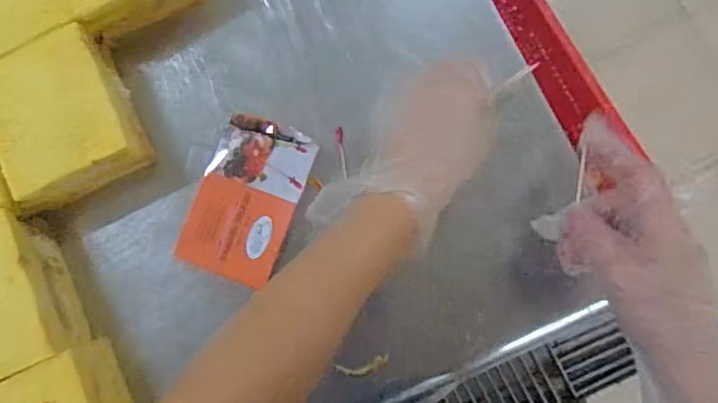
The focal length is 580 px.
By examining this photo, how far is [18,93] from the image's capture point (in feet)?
1.183

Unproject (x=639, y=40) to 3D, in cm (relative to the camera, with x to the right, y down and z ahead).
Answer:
(59.8, -35.6, 134.2)

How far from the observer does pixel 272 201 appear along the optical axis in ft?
1.320

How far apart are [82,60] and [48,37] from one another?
3.1 centimetres

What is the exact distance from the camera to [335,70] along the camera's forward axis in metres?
0.437

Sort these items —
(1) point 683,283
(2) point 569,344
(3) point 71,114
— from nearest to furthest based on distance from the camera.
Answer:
1. (1) point 683,283
2. (3) point 71,114
3. (2) point 569,344

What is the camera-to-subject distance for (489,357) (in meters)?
0.436

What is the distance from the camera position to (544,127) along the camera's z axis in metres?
0.442

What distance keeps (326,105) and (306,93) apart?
0.73 inches

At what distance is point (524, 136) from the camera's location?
446mm

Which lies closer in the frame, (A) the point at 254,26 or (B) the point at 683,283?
(B) the point at 683,283

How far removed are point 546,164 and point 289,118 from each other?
0.192 meters

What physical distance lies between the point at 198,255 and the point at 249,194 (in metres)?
0.056

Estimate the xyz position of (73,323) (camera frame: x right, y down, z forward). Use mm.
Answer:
(-204, 86, 387)

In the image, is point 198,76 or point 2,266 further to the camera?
point 198,76

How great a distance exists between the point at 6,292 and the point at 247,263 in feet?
0.513

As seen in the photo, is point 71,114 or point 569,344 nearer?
point 71,114

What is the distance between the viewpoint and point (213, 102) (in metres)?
0.429

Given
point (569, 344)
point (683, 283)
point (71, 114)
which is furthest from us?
point (569, 344)

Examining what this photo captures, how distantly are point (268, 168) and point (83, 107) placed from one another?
0.430 ft

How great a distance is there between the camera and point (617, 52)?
4.483 feet

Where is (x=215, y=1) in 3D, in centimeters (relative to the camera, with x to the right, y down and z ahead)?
(-11.4, -15.9, 43.6)

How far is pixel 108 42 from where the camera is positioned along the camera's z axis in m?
0.416
